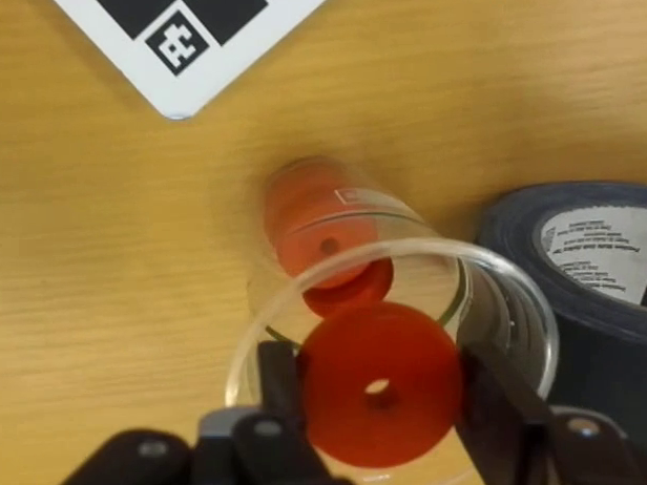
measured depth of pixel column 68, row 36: 26 cm
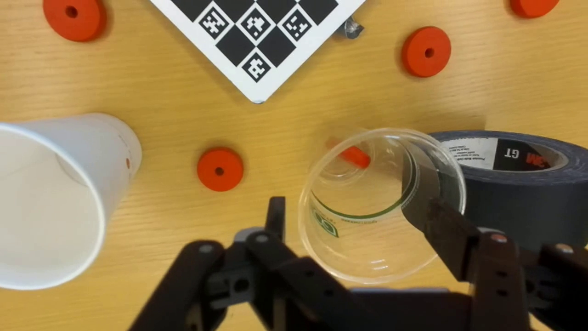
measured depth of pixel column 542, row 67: 28 cm
